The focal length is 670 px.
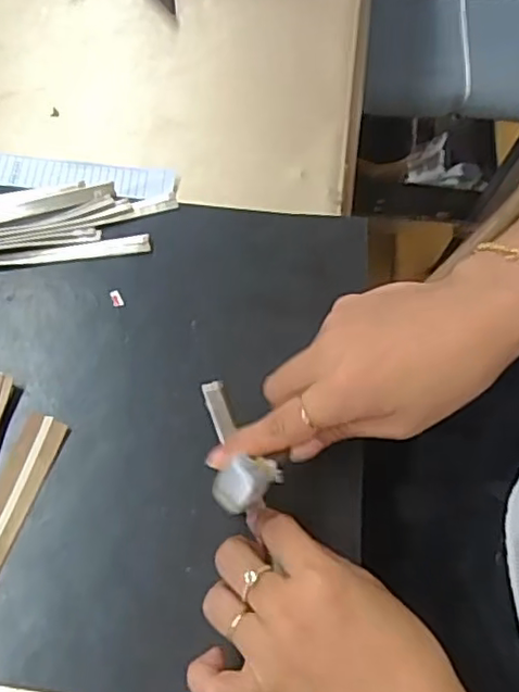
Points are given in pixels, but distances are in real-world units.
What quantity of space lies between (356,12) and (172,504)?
1.427 ft

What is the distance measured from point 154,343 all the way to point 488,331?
0.658 ft

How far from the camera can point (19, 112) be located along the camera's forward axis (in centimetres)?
49.6

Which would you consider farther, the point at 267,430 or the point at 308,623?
the point at 267,430

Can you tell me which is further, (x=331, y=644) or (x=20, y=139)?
(x=20, y=139)

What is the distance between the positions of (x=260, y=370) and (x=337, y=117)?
226 millimetres

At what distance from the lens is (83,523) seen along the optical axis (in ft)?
1.248

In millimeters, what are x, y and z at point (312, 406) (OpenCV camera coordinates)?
(24, 28, 329)

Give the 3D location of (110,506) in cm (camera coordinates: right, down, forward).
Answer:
(-8.6, 9.1, 38.4)

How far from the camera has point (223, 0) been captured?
0.549m

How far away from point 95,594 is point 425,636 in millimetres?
171

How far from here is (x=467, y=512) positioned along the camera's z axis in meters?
0.425

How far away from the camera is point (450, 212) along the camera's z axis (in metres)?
1.120

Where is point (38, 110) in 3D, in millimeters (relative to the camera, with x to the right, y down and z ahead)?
(-174, -185, 498)

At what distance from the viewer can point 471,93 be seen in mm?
808

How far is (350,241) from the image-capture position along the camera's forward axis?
0.445 meters

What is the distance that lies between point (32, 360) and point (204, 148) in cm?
20.6

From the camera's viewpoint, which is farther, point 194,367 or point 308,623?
point 194,367

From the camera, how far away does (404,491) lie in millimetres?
468

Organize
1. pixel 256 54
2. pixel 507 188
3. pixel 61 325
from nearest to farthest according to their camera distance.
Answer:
pixel 61 325 → pixel 256 54 → pixel 507 188

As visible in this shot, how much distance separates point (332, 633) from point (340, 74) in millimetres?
418

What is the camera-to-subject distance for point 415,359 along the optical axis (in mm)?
317

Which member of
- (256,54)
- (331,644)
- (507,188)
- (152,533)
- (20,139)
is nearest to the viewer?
(331,644)
